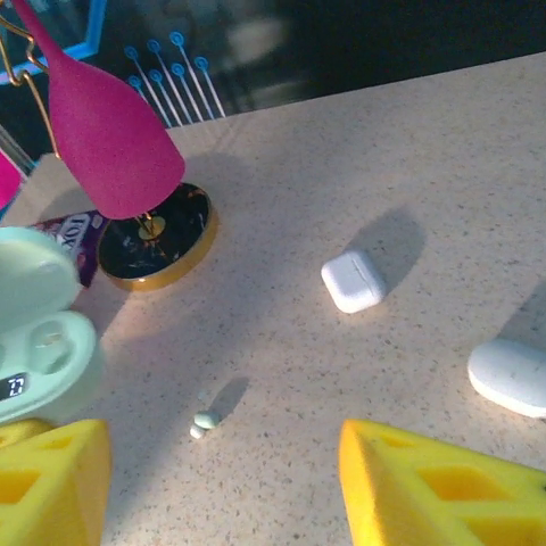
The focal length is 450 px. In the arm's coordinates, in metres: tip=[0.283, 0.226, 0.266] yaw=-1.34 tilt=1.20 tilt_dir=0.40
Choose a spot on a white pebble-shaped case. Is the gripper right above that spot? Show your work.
White pebble-shaped case: at (522, 379)
Going straight down, the gripper lands: below the image
Offset right in the image ≈ 0.114 m
Offset up in the image ≈ 0.101 m
Image right, in the arm's axes = (cos(yaw), sin(yaw)) = (cos(-1.34), sin(-1.34)) = (0.229, -0.973)
Image up, in the arm's axes = (-sin(yaw), cos(yaw)) = (0.973, 0.229)
Move = offset right × image right + offset up × image up = 0.114 × (0.229, -0.973) + 0.101 × (0.973, 0.229) = (0.124, -0.088) m
New position = tip + move = (0.283, 0.226) + (0.124, -0.088) = (0.407, 0.138) m
Distance to move = √(0.124² + (-0.088)²) = 0.152 m
Lined up (within 0.02 m)? 0.152 ≥ 0.02, so no
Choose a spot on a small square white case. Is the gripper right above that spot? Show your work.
Small square white case: at (353, 281)
Going straight down, the gripper lands: below the image
Offset right in the image ≈ 0.026 m
Offset up in the image ≈ 0.212 m
Image right, in the arm's axes = (cos(yaw), sin(yaw)) = (cos(-1.34), sin(-1.34)) = (0.229, -0.973)
Image up, in the arm's axes = (-sin(yaw), cos(yaw)) = (0.973, 0.229)
Move = offset right × image right + offset up × image up = 0.026 × (0.229, -0.973) + 0.212 × (0.973, 0.229) = (0.212, 0.023) m
New position = tip + move = (0.283, 0.226) + (0.212, 0.023) = (0.495, 0.249) m
Distance to move = √(0.212² + 0.023²) = 0.213 m
Lined up (within 0.02 m)? 0.213 ≥ 0.02, so no
